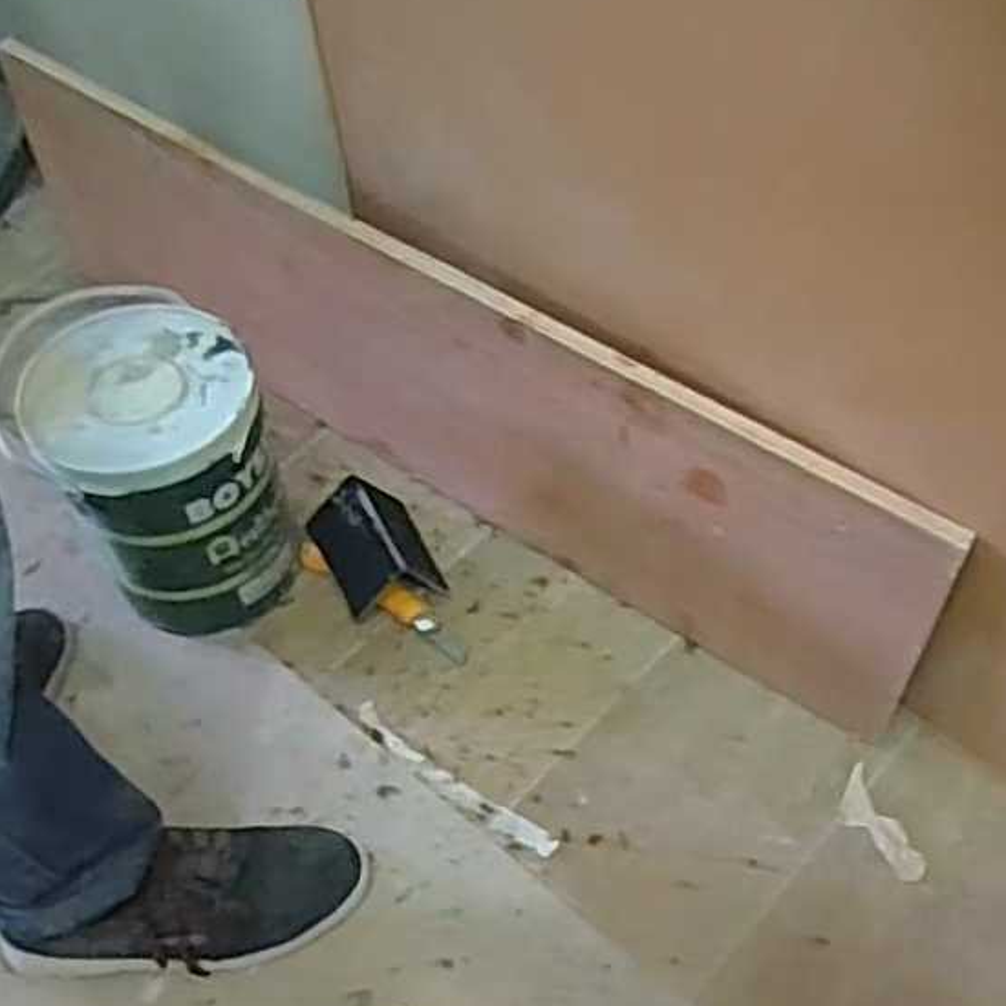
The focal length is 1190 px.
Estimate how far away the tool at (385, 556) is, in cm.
102.6
